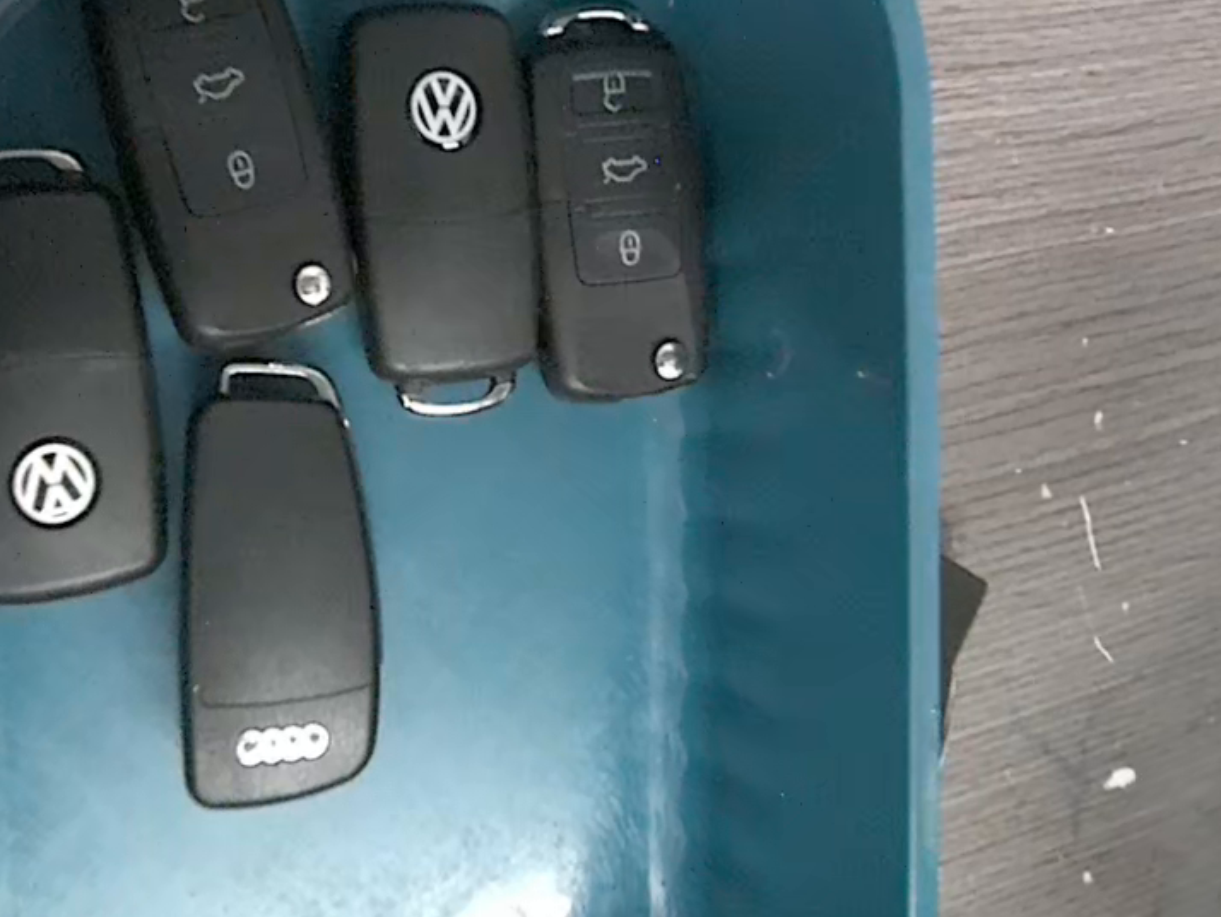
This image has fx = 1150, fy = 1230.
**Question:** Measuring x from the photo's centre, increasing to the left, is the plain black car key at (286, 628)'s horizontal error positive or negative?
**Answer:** positive

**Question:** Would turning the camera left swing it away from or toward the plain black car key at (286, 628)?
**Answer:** toward

